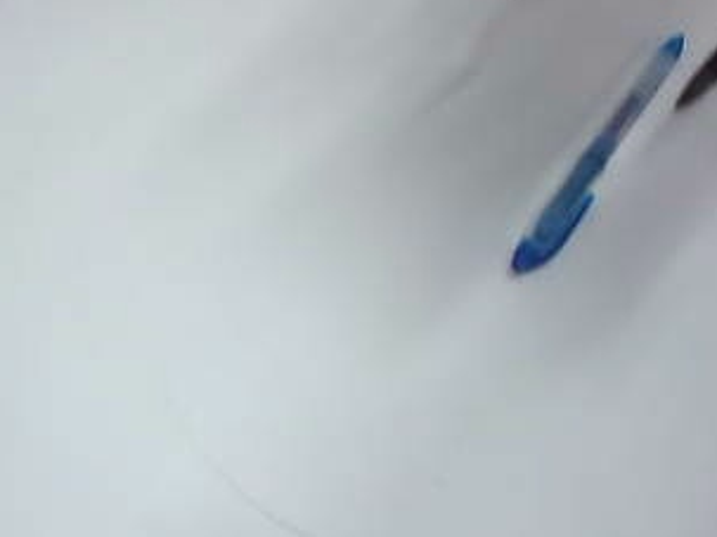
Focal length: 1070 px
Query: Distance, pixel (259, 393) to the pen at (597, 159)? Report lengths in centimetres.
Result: 17.9 cm
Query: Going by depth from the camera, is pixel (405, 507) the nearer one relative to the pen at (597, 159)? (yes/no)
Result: yes
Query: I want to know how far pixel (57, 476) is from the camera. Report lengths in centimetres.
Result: 35.9 cm
